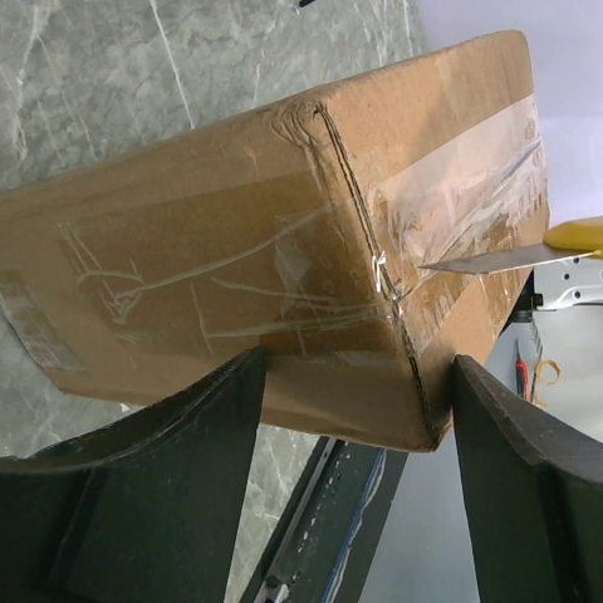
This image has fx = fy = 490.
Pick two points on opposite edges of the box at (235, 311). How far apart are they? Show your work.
True span ≈ 25.4 cm
Endpoints: (45, 369), (547, 216)
Span in the image = √((547 - 45)² + (369 - 216)²) = 525 px
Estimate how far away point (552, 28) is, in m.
0.631
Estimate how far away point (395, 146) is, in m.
0.123
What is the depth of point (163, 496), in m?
0.080
